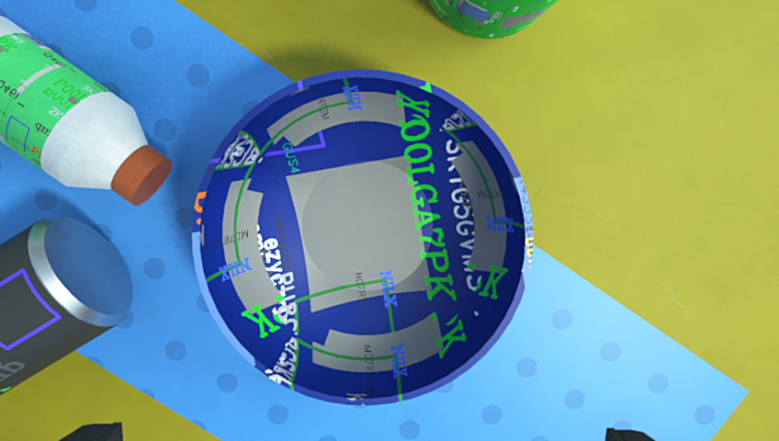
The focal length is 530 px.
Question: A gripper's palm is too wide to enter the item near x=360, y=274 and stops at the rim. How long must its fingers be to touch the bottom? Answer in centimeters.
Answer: 6

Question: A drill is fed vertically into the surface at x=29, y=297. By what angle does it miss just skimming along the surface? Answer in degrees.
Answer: 88

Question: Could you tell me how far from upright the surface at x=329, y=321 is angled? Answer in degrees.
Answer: 48

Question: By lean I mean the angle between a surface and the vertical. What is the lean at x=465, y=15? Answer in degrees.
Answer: 0

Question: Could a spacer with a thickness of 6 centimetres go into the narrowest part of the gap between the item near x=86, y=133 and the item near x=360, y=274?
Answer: no

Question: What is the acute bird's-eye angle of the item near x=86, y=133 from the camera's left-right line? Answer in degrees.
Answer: 36

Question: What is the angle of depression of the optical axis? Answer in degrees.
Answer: 83

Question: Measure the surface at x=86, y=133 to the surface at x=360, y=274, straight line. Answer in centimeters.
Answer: 16

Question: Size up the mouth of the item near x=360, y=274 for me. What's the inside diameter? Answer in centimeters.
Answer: 15

